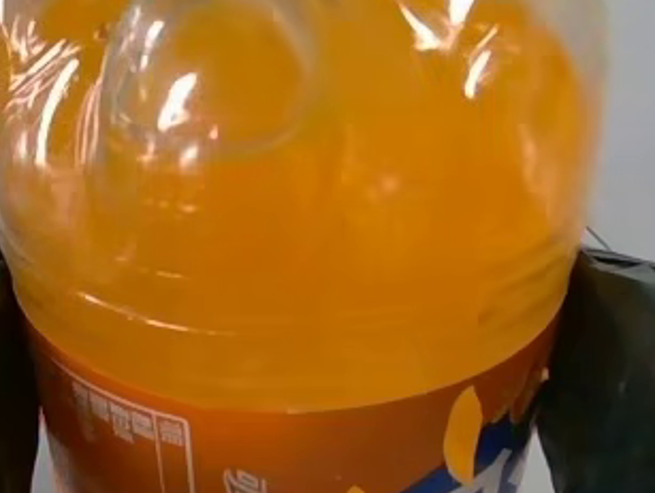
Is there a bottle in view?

Yes

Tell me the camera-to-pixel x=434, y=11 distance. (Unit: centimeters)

Roughly 7.0 centimetres

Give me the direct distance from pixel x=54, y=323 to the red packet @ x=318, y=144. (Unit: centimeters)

I can't find the red packet in this picture.

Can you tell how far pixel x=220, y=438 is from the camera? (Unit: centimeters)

Roughly 6.8 centimetres

